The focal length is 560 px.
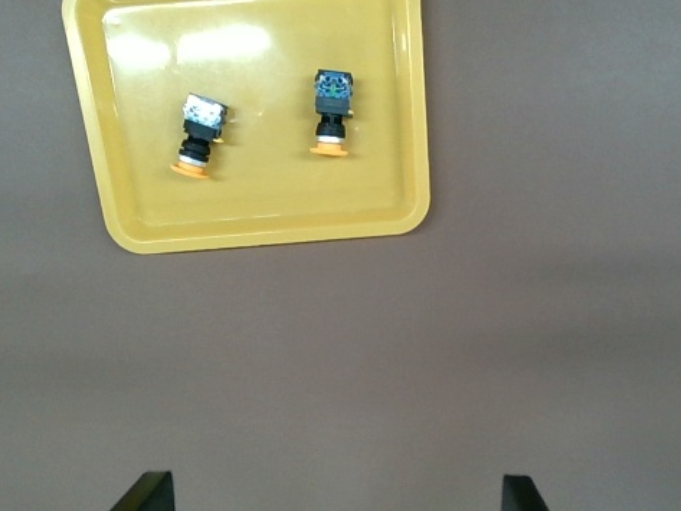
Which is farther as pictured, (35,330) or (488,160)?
(35,330)

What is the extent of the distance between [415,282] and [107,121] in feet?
1.177

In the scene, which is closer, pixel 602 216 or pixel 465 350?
pixel 602 216

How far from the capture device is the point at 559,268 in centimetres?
60.2

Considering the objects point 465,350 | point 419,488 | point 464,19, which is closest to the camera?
point 464,19

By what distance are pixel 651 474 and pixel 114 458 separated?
2.176 feet

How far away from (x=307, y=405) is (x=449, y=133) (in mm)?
349

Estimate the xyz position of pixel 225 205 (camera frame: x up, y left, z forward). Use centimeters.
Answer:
(5.3, 12.2, 60.9)

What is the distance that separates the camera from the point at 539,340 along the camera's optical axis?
62.2 centimetres

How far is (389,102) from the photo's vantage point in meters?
0.578

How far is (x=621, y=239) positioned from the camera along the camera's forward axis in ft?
1.940

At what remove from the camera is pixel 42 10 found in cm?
57.8

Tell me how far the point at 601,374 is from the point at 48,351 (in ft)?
2.108

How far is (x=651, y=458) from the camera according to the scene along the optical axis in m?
0.646

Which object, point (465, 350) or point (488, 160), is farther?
point (465, 350)

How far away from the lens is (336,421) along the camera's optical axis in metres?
0.657

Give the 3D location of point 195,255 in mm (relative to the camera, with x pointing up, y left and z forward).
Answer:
(-1, 158, 622)

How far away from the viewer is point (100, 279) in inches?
25.00

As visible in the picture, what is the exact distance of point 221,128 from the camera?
58.0cm

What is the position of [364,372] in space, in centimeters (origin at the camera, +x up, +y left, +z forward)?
(-13.6, -2.9, 64.2)

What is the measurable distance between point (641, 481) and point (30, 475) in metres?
0.757

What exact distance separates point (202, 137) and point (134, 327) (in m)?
0.234

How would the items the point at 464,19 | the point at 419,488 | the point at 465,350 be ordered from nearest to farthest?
the point at 464,19 → the point at 465,350 → the point at 419,488
